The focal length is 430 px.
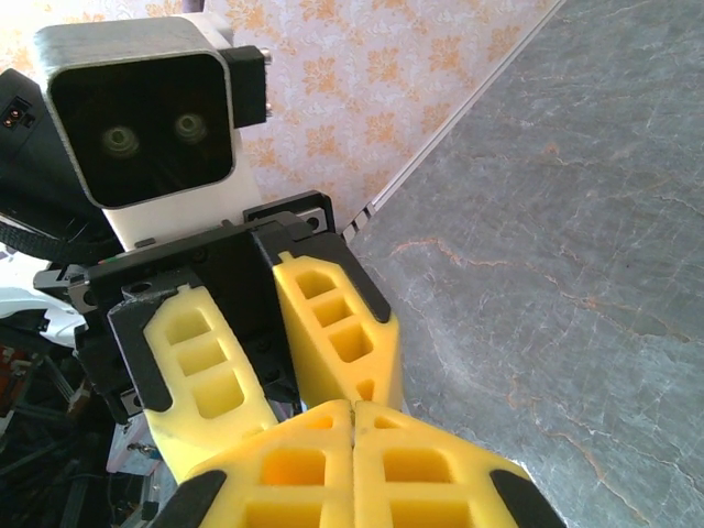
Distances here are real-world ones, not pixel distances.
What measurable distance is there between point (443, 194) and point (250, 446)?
49.8 cm

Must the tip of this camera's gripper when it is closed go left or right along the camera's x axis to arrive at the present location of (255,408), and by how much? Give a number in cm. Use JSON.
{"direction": "left", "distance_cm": 2.4}

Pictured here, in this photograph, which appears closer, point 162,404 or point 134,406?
point 162,404

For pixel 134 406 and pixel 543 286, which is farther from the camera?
pixel 543 286

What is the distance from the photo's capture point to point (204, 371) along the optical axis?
10.6 centimetres

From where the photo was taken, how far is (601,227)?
0.363 meters

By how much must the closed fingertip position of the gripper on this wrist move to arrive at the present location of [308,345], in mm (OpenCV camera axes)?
(-14, -11, 30)

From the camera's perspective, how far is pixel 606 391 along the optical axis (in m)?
0.303

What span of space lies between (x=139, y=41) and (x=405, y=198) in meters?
0.504

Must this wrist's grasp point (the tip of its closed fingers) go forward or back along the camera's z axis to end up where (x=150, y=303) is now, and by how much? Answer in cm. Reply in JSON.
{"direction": "forward", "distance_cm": 2.6}

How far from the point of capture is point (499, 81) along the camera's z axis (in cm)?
55.5

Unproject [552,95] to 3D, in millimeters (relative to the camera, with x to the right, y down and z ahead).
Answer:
(218, -183, 473)

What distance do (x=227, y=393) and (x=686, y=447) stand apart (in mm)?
289

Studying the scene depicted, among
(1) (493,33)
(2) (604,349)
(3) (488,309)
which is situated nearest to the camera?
(2) (604,349)

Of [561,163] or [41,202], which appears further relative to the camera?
[561,163]

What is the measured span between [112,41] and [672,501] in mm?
349

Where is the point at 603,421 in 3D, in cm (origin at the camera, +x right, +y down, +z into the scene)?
(17.2, 11.2, 29.6)

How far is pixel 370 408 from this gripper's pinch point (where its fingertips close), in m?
0.010

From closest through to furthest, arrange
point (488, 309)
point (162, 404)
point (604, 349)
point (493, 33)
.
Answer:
point (162, 404), point (604, 349), point (488, 309), point (493, 33)

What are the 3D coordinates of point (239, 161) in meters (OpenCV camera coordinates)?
(-0.041, -0.035, 0.151)

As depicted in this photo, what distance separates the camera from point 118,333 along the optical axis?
111 mm

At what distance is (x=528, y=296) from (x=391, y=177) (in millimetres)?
395

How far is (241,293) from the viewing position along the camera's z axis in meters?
0.154

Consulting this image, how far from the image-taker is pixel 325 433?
0.075 meters

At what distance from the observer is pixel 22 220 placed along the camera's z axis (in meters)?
0.175

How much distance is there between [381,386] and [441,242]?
40.6cm

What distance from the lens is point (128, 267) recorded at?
0.426 feet
